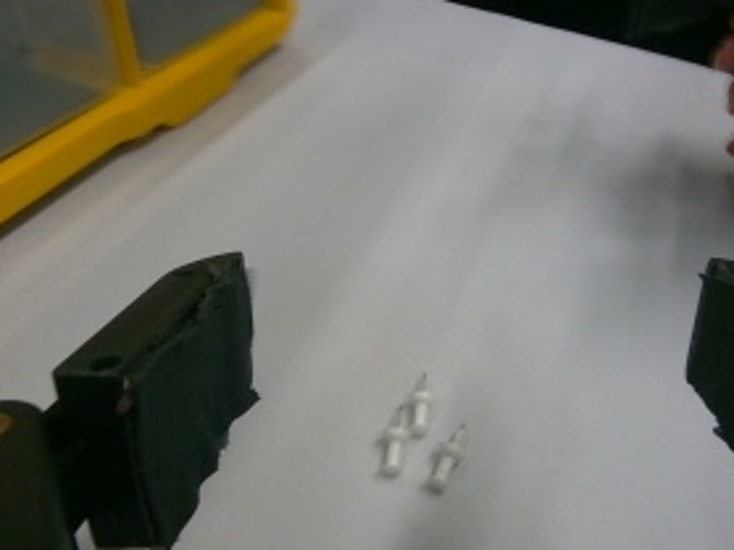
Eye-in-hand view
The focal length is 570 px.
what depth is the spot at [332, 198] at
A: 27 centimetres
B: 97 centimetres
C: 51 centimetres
A
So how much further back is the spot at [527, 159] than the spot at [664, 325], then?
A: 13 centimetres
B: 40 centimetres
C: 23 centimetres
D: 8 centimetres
D
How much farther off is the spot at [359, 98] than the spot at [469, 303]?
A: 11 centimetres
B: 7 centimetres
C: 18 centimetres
A
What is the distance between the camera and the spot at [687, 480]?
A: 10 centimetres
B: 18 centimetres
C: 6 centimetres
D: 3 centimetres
B
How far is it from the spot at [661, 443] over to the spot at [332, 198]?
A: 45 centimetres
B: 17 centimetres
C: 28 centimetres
B
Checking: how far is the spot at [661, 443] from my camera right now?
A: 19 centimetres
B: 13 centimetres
A
